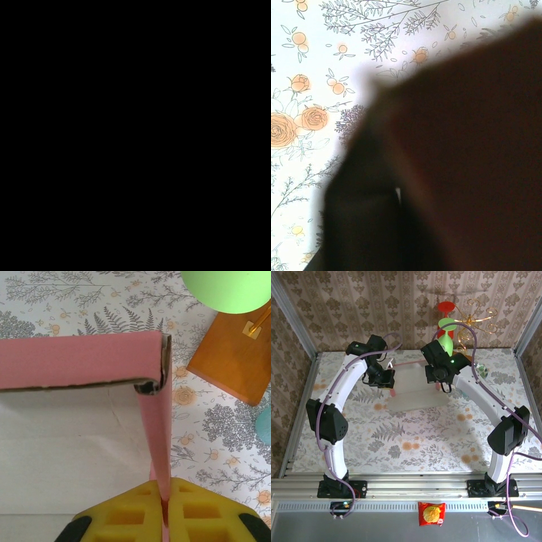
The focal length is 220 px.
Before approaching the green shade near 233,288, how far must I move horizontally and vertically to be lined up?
2.0 in right, 3.2 in up.

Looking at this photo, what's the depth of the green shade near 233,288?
About 6.1 in.

